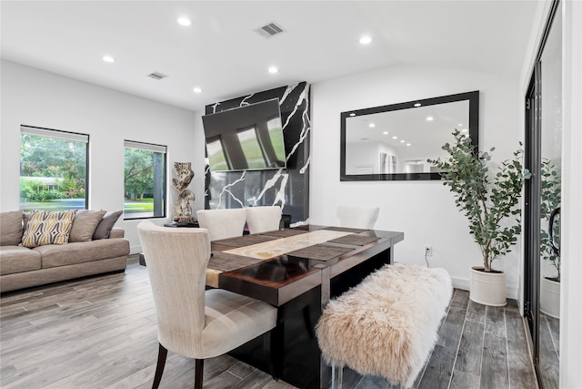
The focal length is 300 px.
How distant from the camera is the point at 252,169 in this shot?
503cm

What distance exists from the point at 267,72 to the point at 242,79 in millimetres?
512

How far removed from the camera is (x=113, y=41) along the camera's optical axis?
326 cm

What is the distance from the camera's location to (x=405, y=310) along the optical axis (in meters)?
1.56

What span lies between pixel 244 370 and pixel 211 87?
13.7 ft

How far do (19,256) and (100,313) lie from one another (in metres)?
1.35

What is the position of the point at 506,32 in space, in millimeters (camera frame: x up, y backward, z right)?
(1277, -2357, 1704)

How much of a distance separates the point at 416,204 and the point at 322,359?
258 centimetres

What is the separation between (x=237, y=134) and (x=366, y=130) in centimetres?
213

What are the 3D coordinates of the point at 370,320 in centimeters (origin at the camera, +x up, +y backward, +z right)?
(-62, -147, 39)

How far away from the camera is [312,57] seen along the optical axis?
11.9ft

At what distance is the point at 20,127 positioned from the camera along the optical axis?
3.98 meters

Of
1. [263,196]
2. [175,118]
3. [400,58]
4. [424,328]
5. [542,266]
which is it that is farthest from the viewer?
[175,118]

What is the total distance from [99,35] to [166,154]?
285 cm

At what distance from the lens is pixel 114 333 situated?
2293 mm

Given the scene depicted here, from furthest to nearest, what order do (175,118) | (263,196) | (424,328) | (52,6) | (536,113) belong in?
(175,118) > (263,196) > (52,6) > (536,113) > (424,328)

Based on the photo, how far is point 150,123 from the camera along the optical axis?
5434 mm

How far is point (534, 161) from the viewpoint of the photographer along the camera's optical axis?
2271 mm

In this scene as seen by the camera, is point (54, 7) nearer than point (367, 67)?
Yes

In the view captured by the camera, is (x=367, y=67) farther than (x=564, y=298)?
Yes

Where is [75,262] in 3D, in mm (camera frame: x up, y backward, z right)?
(-820, -3592, -2596)

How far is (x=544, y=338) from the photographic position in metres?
1.66
